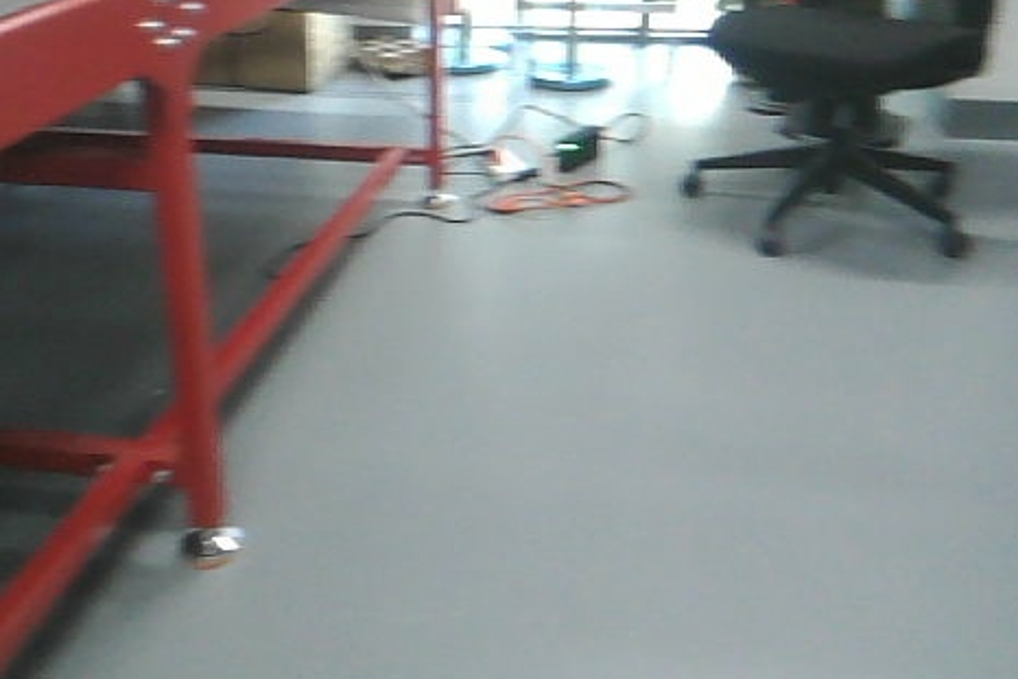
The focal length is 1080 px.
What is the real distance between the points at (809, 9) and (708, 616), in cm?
175.2
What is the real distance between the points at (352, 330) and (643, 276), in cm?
64.0
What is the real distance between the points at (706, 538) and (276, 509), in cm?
63.1
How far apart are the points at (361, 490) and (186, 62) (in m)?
0.728
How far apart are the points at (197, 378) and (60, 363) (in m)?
0.802
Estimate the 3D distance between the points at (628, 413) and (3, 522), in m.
1.003
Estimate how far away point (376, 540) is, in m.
1.541
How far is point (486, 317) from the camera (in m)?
2.202
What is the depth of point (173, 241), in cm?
129.0
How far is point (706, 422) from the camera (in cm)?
181.1
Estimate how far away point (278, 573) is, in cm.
148.6
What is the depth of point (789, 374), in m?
1.956
